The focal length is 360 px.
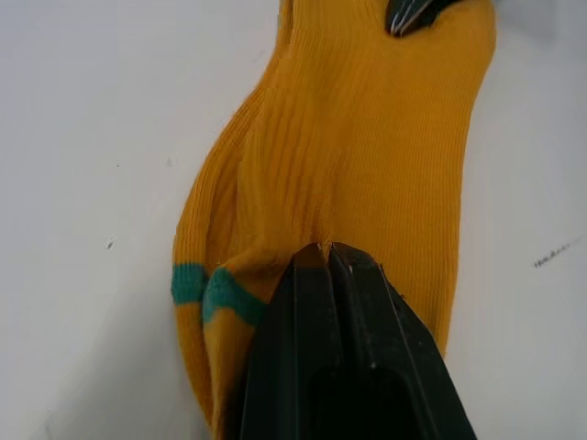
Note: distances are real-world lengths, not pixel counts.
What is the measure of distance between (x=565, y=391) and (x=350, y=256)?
0.224 ft

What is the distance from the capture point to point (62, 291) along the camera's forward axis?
0.102m

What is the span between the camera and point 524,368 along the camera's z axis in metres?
0.094

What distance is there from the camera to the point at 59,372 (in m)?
0.091

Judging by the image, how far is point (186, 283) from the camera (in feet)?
0.283

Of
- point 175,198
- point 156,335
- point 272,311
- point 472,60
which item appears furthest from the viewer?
point 472,60

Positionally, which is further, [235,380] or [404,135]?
[404,135]

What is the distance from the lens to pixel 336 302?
0.072 meters

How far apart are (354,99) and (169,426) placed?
10.9cm

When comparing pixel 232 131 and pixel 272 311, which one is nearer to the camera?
pixel 272 311

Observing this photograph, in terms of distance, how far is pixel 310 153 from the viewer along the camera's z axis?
0.106 m

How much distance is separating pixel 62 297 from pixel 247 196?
60mm

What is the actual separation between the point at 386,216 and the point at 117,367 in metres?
0.082

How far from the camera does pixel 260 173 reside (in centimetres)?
9.8

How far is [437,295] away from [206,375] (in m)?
0.062

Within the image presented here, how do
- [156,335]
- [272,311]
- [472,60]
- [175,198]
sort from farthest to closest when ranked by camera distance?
1. [472,60]
2. [175,198]
3. [156,335]
4. [272,311]

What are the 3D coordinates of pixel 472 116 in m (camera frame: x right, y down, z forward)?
(0.068, -0.039, 0.137)

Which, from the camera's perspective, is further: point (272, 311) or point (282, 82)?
point (282, 82)

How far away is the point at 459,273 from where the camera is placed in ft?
0.341

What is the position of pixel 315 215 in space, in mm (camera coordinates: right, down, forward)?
(6, -1, 100)

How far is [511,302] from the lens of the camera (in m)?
0.102

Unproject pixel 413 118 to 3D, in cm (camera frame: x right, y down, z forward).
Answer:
(4.1, -3.5, 12.3)

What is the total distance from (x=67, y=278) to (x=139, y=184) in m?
0.036
